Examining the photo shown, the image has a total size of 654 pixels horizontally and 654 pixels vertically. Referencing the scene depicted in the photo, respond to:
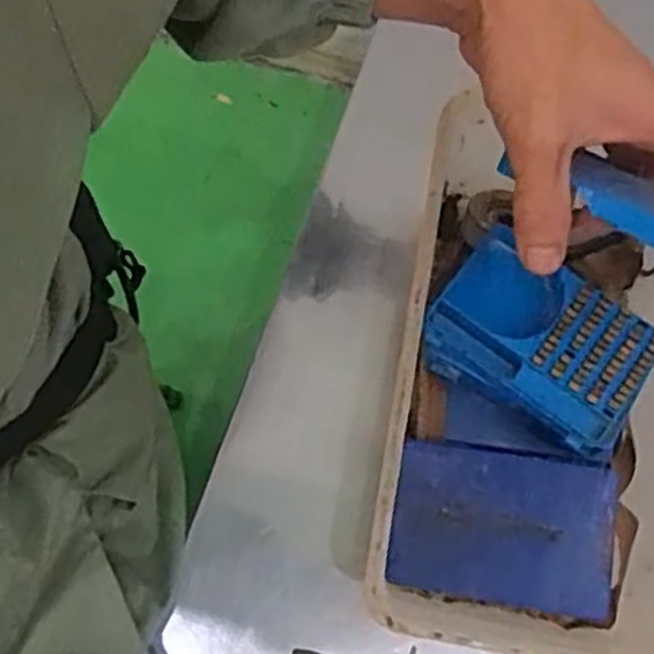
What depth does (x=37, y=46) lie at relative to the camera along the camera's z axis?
22.0 cm

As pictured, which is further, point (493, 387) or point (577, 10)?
point (493, 387)

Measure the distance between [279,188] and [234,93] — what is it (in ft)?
0.463

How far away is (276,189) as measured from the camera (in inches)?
41.53

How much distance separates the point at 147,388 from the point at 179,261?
561 millimetres

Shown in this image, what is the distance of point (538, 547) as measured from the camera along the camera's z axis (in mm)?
414

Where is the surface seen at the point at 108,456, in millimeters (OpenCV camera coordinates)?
(-113, 66, 444)

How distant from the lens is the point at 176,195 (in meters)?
1.063

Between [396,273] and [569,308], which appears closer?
[569,308]

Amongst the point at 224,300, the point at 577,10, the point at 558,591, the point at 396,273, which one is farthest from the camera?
the point at 224,300

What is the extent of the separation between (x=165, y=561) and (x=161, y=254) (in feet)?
2.030

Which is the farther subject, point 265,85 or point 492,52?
point 265,85

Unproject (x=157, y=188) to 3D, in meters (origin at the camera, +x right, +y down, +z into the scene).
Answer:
(-0.212, -0.174, 1.066)

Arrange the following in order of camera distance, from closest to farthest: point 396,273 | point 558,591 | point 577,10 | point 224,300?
point 577,10, point 558,591, point 396,273, point 224,300

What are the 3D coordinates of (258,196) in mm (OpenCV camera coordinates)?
(-85, -162, 1057)

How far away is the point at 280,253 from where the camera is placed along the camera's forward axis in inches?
40.37

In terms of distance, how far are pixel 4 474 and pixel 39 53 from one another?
0.262 m

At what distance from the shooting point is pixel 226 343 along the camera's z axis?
98.7cm

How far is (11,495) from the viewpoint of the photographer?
0.420 meters

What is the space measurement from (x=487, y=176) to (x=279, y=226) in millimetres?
553

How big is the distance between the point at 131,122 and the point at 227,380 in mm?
367

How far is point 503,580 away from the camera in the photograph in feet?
1.360

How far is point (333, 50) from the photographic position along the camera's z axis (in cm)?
104.0
